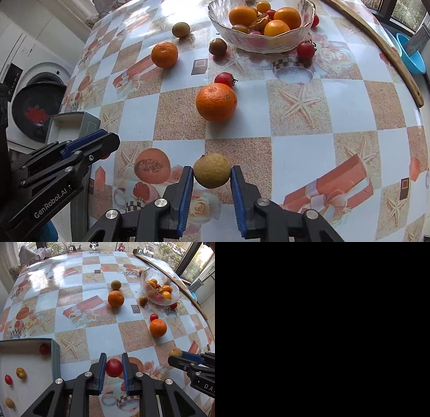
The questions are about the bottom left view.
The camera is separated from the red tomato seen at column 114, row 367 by 10.5cm.
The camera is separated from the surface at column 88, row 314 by 20.2cm.
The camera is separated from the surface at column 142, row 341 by 18.7cm.
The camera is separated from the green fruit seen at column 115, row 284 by 22.5cm.
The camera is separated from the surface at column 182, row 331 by 20.9cm.
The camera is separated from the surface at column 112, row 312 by 21.0cm.
